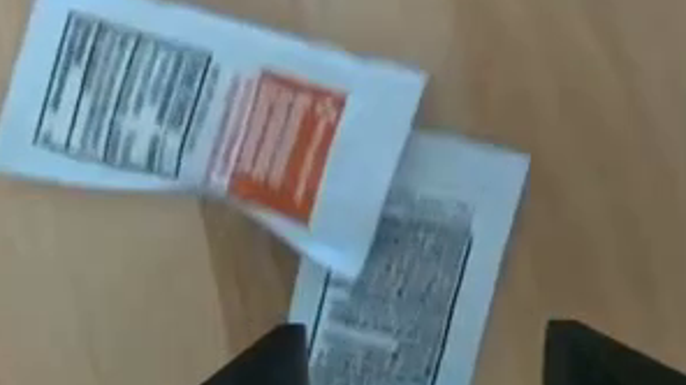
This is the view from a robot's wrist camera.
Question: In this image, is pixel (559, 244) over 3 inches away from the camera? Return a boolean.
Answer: true

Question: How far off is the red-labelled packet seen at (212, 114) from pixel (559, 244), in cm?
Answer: Best guess: 5.9 centimetres.

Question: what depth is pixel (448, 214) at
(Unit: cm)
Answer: Around 11.9 centimetres.

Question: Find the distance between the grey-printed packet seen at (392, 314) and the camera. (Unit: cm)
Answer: Approximately 12.1 centimetres.

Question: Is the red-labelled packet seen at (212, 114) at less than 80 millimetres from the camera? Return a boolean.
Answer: false

